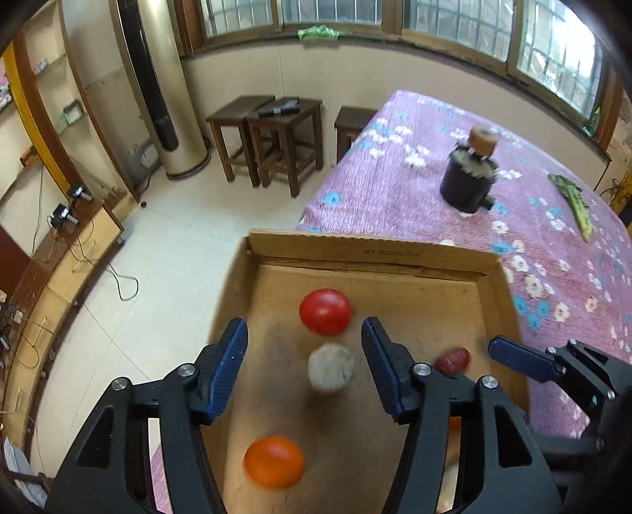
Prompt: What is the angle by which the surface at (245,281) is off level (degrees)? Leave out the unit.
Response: 84

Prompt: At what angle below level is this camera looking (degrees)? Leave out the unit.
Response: 56

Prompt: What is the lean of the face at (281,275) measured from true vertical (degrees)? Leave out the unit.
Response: 86

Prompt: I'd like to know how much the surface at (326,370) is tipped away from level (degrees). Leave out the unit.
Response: 3

